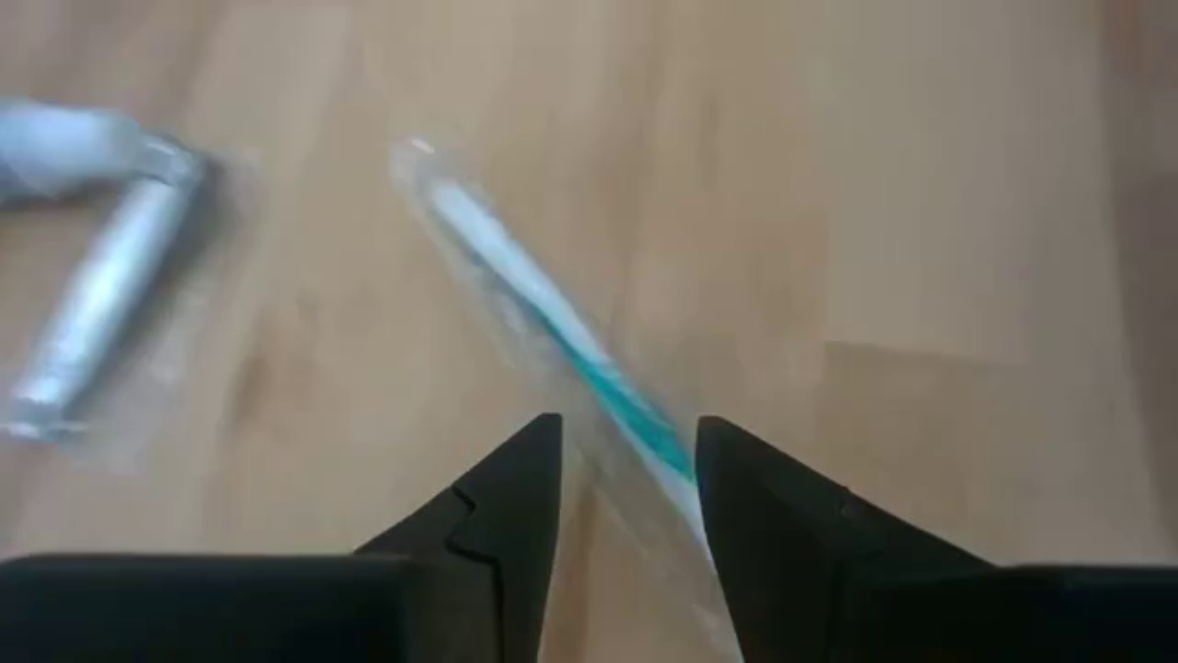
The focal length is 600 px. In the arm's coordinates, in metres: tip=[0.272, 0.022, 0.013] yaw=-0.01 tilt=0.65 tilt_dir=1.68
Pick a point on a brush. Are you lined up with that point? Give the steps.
Brush: at (534, 304)
Spot straight below the gripper: (641, 452)
Error right in the picture ≈ -0.024 m
Error up in the picture ≈ 0.035 m
Picture right, in the arm's axes = (cos(yaw), sin(yaw)) = (cos(-0.01), sin(-0.01)) = (1.000, -0.010)
Picture up, in the arm's axes = (-sin(yaw), cos(yaw)) = (0.010, 1.000)
Move = error right * picture right + error up * picture up = -0.024 * (1.000, -0.010) + 0.035 * (0.010, 1.000) = (-0.024, 0.035) m
Goal = tip + move = (0.272, 0.022) + (-0.024, 0.035) = (0.248, 0.057) m
Distance to move = sqrt((-0.024)^2 + 0.035^2) = 0.042 m
Lined up (within 0.02 m)? 0.042 >= 0.02, so no
